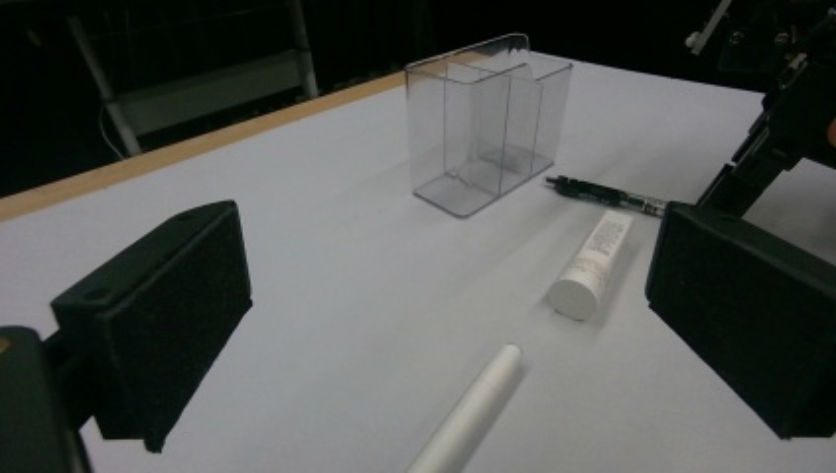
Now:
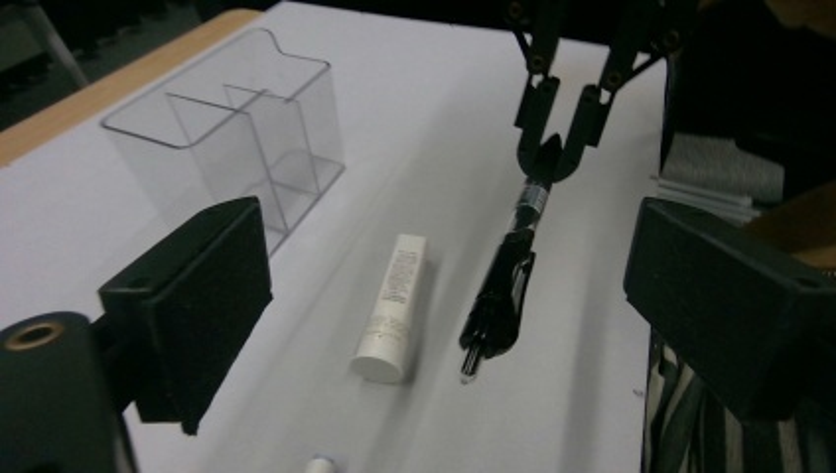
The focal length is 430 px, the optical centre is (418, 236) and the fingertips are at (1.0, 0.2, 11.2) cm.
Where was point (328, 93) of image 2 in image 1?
[564, 89]
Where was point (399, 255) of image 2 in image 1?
[606, 223]
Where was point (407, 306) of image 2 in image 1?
[609, 259]
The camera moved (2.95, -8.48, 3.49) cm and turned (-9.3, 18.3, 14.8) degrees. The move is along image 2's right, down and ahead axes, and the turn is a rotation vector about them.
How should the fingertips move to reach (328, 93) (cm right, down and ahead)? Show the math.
Match in image 1: (564, 89)
Lens distortion: small
Without the rotation = (564, 89) rotated by (9.3, -18.3, -14.8) degrees = (376, -2)
Disparity in y = -2 − 93 = -95 px
Pixels from centre = -2 − 236 = -238 px
Depth = (focal length × move down − pixels from centre × move ahead) / disparity = (430 × (-8.48) − (-238) × 3.49) / (-95) = (-3646.4 − (-830.62)) / (-95) = -2815.78 / (-95) = 29.6 cm
Right of the camera = (x − centre x) × depth / focal length = (328 − 418) × 29.6 / 430 = -6.2 cm
Down from the camera = (y − centre y) × depth / focal length = (93 − 236) × 29.6 / 430 = -9.8 cm
Offset = (right, down, depth) − fingertips = (-6.2, -9.8, 29.6) − (1.0, 0.2, 11.2) = (-7.2, -10.0, 18.4) cm
Between the fingers? no
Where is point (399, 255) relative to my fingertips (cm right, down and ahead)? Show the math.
Match in image 1: (606, 223)
Lens distortion: small
Without the rotation = (606, 223) rotated by (9.3, -18.3, -14.8) degrees = (444, 128)
Disparity in y = 128 − 255 = -127 px
Pixels from centre = 128 − 236 = -108 px
Depth = (focal length × move down − pixels from centre × move ahead) / disparity = (430 × (-8.48) − (-108) × 3.49) / (-127) = (-3646.4 − (-376.92)) / (-127) = -3269.48 / (-127) = 25.7 cm
Right of the camera = (x − centre x) × depth / focal length = (399 − 418) × 25.7 / 430 = -1.1 cm
Down from the camera = (y − centre y) × depth / focal length = (255 − 236) × 25.7 / 430 = 1.1 cm
Offset = (right, down, depth) − fingertips = (-1.1, 1.1, 25.7) − (1.0, 0.2, 11.2) = (-2.1, 0.9, 14.5) cm
Between the fingers? no
